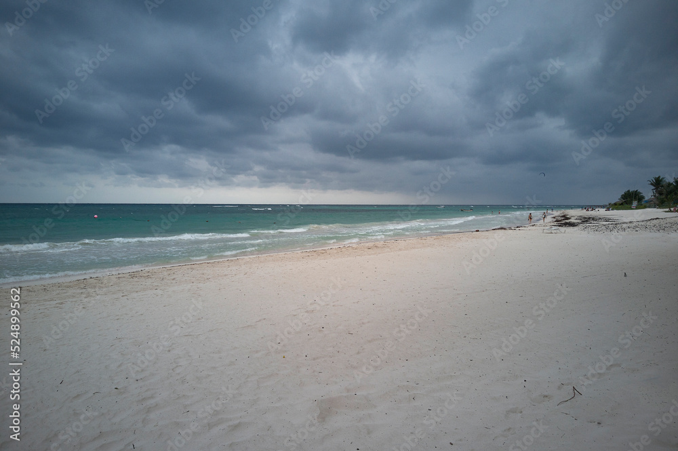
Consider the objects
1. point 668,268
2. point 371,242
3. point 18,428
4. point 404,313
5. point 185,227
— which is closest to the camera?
point 18,428

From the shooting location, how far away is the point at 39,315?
7820 millimetres

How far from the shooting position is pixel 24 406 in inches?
164

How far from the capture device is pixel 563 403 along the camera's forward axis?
373cm

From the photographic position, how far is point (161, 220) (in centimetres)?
5678

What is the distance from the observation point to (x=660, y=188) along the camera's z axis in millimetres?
64812

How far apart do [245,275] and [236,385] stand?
24.5 feet

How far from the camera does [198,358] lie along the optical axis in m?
5.27

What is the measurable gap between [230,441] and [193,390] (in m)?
1.31

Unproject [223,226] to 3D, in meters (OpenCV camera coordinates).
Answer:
(-16.65, 0.20, 41.16)

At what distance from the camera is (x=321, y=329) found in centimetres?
625

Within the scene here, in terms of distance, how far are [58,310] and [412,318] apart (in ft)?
32.2

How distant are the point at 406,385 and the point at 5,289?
14.5 m

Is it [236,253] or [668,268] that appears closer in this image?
[668,268]

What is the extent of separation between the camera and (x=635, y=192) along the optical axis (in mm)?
71375

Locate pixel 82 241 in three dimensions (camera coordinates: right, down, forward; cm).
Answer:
(-2144, 136, 2388)

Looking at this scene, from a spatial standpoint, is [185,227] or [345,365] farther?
[185,227]

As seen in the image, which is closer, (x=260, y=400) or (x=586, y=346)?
(x=260, y=400)

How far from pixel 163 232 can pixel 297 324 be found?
33026 mm

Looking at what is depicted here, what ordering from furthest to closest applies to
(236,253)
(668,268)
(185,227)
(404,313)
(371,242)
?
(185,227) → (371,242) → (236,253) → (668,268) → (404,313)

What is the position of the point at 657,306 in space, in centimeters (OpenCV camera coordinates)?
(692, 175, 621)

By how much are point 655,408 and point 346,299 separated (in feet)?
19.0

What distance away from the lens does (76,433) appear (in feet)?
12.1
